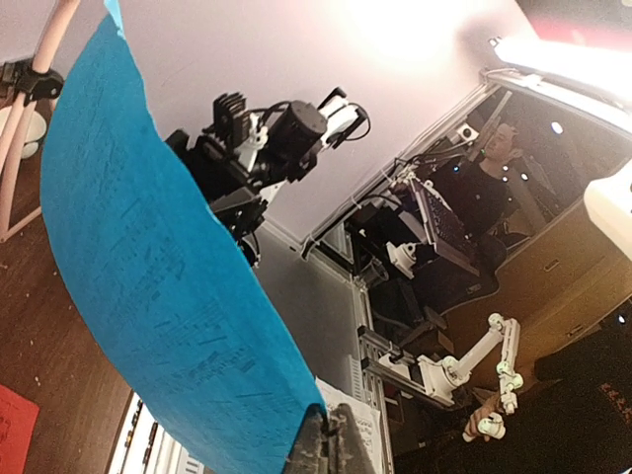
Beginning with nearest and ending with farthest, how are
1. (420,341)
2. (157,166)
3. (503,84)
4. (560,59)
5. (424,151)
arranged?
1. (157,166)
2. (560,59)
3. (503,84)
4. (424,151)
5. (420,341)

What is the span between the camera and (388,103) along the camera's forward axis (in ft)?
2.529

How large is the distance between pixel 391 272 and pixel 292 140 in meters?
1.197

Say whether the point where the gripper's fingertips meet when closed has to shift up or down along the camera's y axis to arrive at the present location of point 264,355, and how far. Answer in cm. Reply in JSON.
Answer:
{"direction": "up", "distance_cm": 2.2}

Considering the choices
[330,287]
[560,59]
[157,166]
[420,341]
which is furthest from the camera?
[420,341]

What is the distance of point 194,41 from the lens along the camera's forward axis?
2.203 ft

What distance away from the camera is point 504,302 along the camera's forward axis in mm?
2544

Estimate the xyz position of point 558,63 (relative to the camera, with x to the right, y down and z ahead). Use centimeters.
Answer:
(39.2, -30.8, 40.3)

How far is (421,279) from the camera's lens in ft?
6.665

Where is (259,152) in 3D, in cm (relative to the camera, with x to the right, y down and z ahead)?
(-8.0, -11.7, 39.3)

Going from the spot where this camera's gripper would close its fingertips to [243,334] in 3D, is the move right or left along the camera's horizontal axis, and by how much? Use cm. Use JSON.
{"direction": "left", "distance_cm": 2.4}

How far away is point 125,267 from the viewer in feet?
0.350

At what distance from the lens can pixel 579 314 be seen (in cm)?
210.0

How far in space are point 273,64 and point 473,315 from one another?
2.666 metres

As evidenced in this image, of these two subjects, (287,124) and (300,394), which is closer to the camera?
(300,394)

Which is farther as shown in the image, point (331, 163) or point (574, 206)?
point (574, 206)

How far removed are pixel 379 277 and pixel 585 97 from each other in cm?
81.1

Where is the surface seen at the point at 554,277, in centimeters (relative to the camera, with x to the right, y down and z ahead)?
(187.8, 24.8, 226.7)

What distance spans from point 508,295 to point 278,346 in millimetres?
2949

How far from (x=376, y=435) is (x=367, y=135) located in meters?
0.734

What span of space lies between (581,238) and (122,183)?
9.882 ft

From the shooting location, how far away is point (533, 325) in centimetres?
225.0

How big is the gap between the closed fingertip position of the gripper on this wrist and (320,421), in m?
0.014

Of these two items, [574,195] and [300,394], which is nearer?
[300,394]

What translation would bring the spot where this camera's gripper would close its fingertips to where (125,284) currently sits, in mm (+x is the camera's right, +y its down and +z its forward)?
(-77, -39, 19)

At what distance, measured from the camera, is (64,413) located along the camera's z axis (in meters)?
0.291

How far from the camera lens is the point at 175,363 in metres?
0.119
